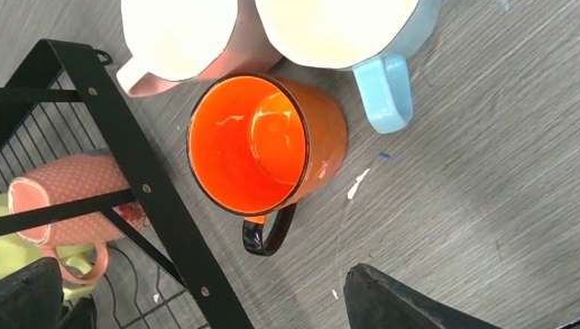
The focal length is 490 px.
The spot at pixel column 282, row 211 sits 36 cm from the camera.
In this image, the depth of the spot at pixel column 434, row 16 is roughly 31 cm.
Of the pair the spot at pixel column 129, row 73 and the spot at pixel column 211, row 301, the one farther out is the spot at pixel column 211, row 301.
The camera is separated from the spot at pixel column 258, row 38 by 30 cm.
